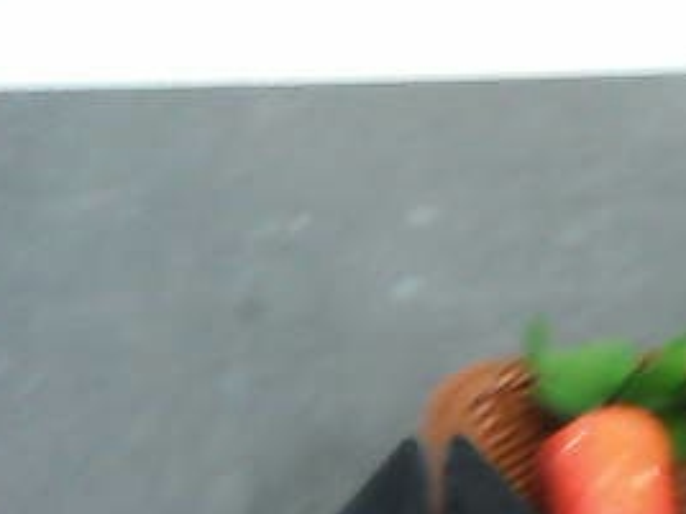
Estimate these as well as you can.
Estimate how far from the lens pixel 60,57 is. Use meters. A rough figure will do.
Approximately 0.78 m
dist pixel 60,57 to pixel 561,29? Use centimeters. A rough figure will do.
Approximately 34 cm
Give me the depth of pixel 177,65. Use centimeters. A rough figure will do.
Approximately 79 cm
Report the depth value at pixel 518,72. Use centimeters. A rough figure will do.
Approximately 81 cm
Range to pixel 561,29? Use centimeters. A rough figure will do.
Approximately 80 cm
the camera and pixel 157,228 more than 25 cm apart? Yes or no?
Yes
